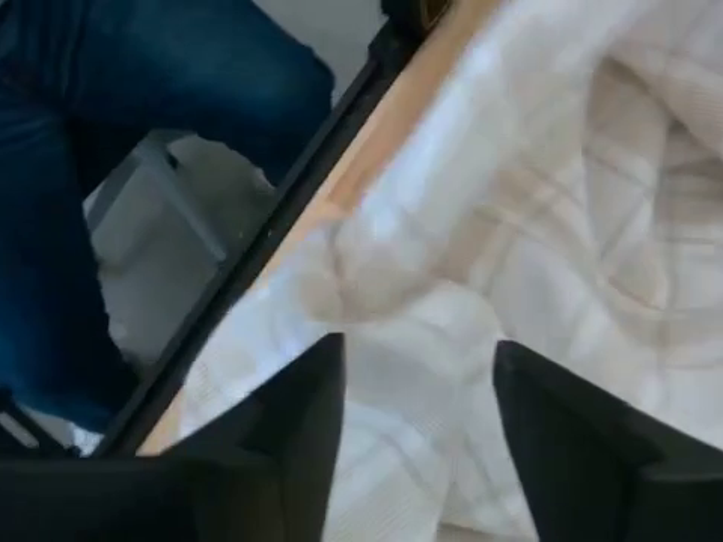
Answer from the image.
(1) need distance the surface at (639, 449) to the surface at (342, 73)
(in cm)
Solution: 125.2
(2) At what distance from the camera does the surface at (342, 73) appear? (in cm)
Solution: 120.1
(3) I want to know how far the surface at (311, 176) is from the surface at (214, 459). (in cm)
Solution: 21.7
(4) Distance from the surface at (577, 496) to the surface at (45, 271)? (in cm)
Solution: 65.5
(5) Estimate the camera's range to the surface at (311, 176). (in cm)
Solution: 26.1
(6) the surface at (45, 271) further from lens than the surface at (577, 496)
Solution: Yes
